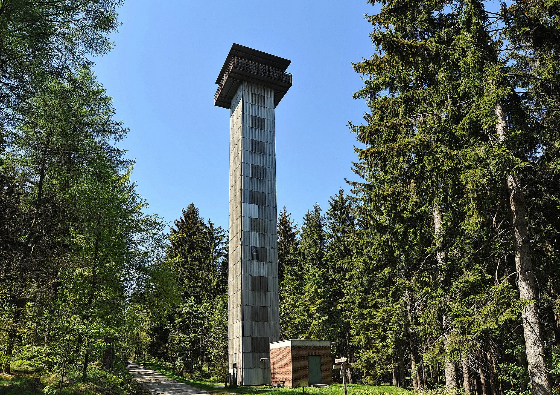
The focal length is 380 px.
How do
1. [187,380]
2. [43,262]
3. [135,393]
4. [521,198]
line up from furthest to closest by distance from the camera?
[187,380] → [135,393] → [43,262] → [521,198]

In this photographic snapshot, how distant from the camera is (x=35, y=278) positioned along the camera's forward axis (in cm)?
1473

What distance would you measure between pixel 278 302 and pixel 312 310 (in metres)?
5.71

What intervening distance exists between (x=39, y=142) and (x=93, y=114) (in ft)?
8.37

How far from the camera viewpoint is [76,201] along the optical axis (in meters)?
16.7

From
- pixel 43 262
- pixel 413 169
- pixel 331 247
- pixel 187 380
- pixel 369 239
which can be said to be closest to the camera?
pixel 413 169

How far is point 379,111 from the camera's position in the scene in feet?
45.5

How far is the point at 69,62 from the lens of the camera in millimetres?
10109

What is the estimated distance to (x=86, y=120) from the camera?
48.5 feet

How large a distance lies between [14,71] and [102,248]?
11.2 metres

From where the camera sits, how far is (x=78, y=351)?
15125 millimetres

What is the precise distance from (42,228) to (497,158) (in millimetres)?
15560

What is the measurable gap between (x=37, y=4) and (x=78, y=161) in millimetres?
6216

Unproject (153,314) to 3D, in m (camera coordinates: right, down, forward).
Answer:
(-7.27, 6.73, 21.95)

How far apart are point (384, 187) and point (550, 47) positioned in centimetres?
586

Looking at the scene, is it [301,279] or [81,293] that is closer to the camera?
[81,293]

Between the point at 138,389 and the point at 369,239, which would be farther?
the point at 369,239

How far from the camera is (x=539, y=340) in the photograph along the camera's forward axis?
9.08 metres

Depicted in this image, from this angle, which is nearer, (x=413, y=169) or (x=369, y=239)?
(x=413, y=169)

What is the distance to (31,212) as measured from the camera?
49.9 ft

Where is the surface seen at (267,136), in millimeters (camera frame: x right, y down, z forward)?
(-1063, -5364, 33375)

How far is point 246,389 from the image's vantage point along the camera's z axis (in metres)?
24.1

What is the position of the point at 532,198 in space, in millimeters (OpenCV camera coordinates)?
(8104, 31, 12258)
